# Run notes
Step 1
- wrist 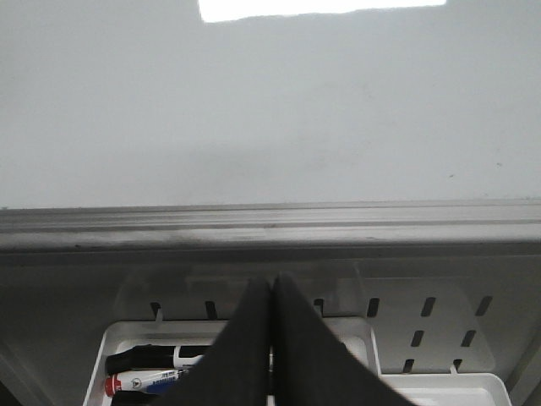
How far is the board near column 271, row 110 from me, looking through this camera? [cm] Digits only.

20.0

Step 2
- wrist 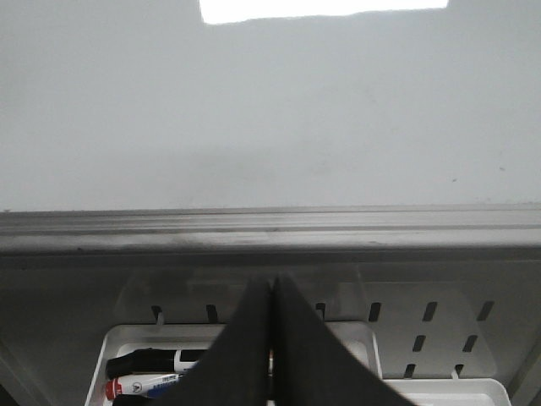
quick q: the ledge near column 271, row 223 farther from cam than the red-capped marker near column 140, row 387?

No

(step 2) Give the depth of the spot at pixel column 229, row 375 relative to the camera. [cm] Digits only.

6.9

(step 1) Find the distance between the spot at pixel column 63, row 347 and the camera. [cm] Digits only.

34.2

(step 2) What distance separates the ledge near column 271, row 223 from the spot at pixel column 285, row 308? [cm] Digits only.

10.0

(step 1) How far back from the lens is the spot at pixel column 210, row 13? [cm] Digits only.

20.5

